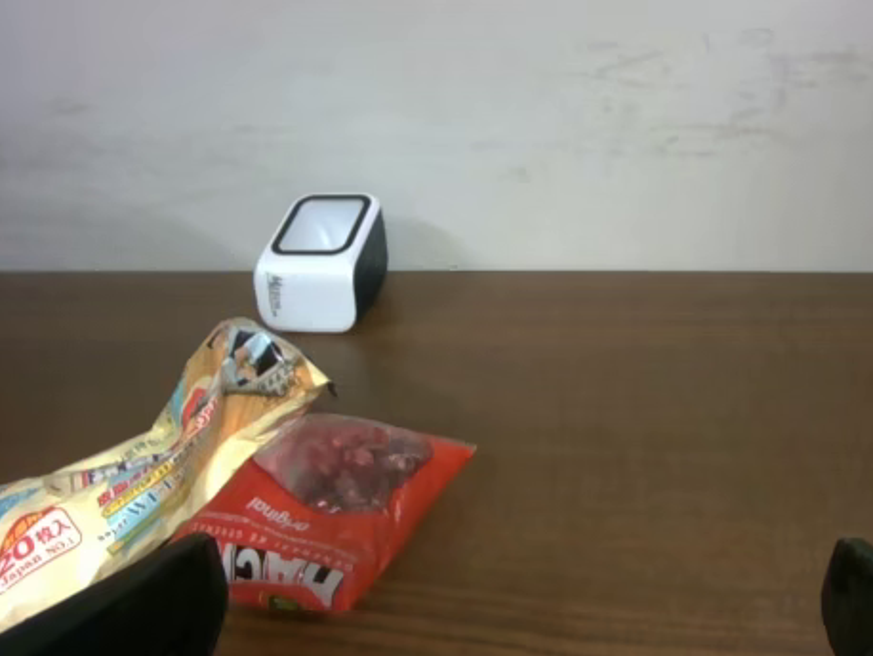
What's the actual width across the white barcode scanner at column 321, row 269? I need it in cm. 11.3 cm
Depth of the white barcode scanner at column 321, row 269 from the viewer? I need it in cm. 50.9 cm
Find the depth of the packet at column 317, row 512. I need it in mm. 274 mm
